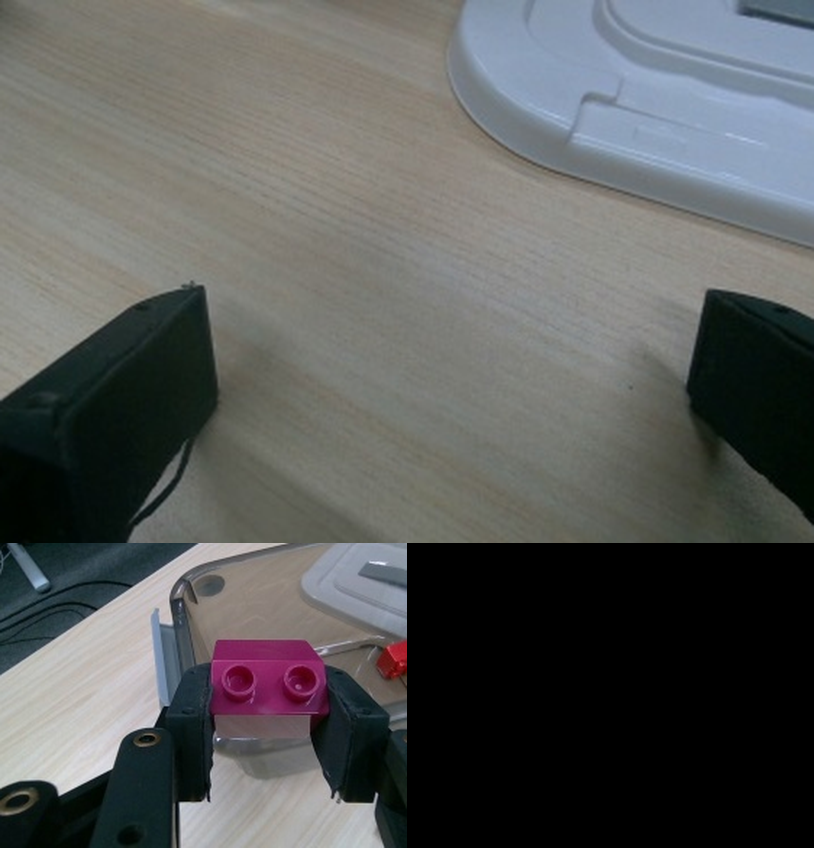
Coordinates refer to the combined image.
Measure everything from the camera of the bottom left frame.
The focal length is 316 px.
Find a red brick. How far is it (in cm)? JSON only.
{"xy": [399, 659], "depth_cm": 29.4}
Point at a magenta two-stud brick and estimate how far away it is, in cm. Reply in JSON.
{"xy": [270, 688], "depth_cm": 8.7}
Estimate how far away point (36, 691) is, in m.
0.362
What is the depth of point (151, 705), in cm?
33.5
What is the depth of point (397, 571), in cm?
30.7
